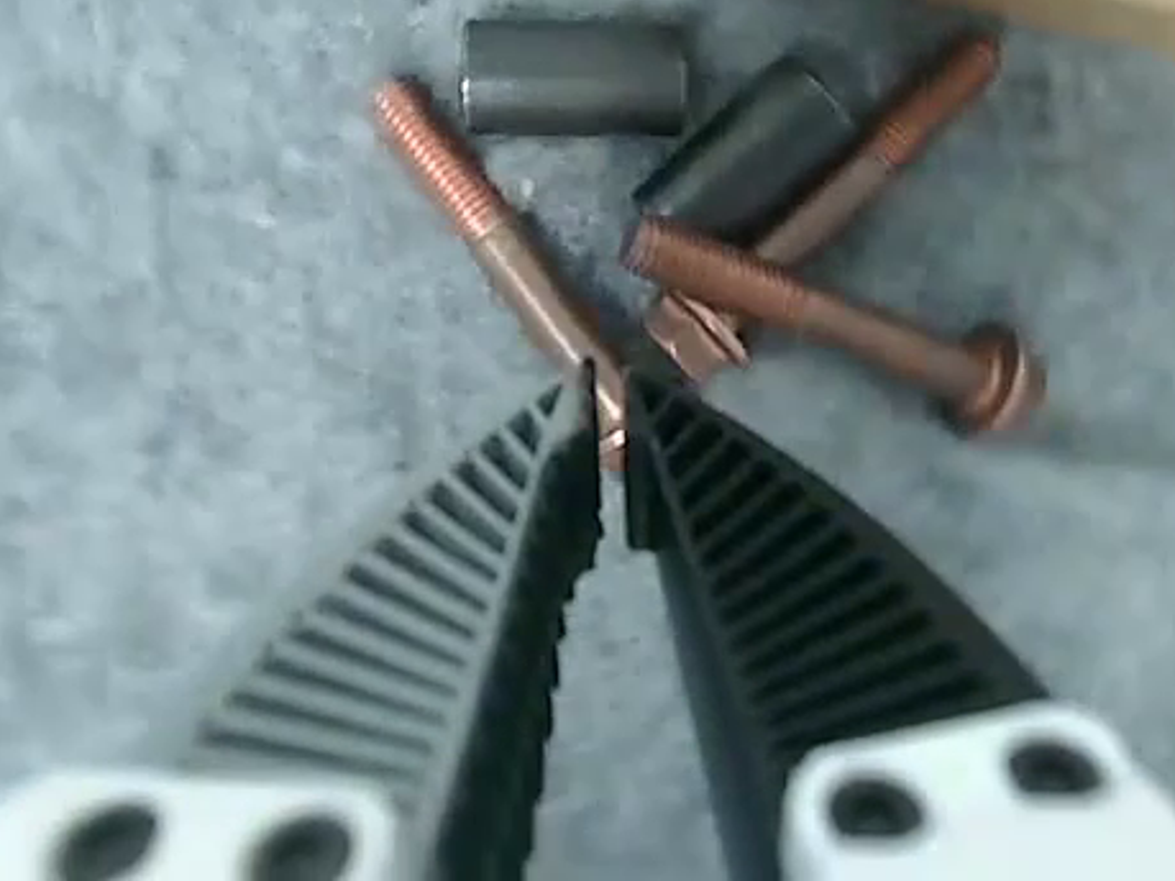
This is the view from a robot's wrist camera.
Prompt: From the camera, how far is the crossed bolt at (x=915, y=113) in centimeters?
Response: 18.5cm

Prompt: Is the width of the loose sleeve at (x=574, y=75) above 0.8cm? Write 1 for yes and 0 for no.
Response: 1

Prompt: At which pixel can you see a bare bolt, and how far away, in centimeters?
Response: (x=825, y=313), 17.8cm

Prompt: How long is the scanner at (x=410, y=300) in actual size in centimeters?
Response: I can't see the scanner here.

